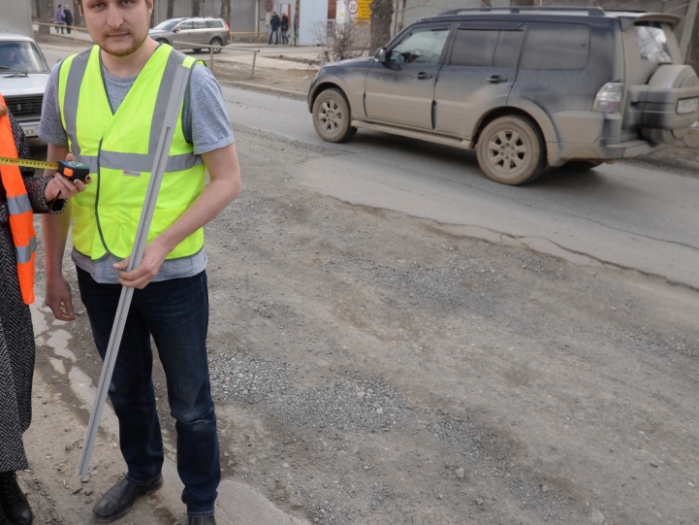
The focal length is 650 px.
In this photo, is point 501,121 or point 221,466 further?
point 501,121

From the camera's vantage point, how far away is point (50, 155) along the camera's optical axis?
2135 mm

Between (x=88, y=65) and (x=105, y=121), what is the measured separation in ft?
0.70

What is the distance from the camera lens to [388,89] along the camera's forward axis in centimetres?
885

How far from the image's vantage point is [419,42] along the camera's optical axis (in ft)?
28.3

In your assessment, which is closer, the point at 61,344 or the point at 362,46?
the point at 61,344

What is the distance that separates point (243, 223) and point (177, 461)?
377cm

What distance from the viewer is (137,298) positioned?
2.09 metres

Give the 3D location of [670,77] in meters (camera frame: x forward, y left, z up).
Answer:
(7.37, -3.37, 1.98)

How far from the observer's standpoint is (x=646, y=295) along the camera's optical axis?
202 inches

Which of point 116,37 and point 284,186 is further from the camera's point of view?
point 284,186

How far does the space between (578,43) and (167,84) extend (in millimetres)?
6418

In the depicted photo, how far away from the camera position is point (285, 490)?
2.78 m

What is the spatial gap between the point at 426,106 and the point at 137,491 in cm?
686

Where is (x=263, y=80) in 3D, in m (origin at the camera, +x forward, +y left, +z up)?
(16.91, 2.30, 4.84)

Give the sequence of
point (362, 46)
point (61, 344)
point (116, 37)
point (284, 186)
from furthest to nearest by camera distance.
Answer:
point (362, 46), point (284, 186), point (61, 344), point (116, 37)

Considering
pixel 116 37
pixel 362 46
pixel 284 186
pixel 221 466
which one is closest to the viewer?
pixel 116 37

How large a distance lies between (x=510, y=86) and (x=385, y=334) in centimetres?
458

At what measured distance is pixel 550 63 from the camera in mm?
7473

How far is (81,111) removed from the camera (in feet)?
6.34

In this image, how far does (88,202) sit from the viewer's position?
2001mm

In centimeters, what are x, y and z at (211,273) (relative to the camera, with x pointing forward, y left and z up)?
(482, 105, -8)

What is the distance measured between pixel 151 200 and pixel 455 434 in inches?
80.6
